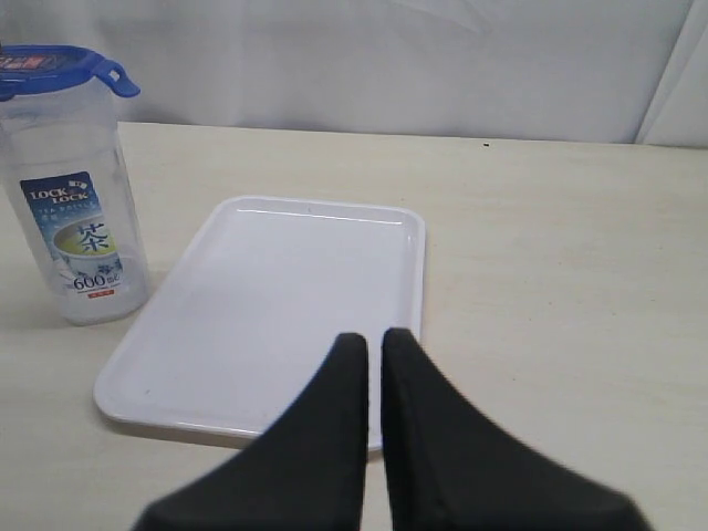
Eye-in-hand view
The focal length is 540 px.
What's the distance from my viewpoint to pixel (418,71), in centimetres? 64.8
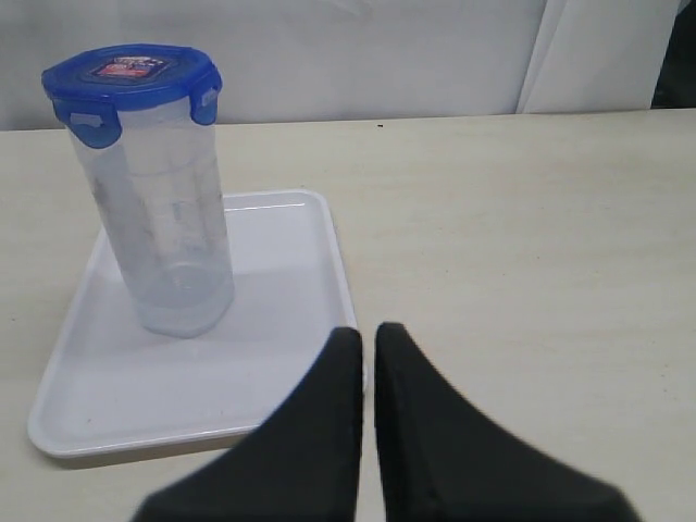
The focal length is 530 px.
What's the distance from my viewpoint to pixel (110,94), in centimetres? 26.5
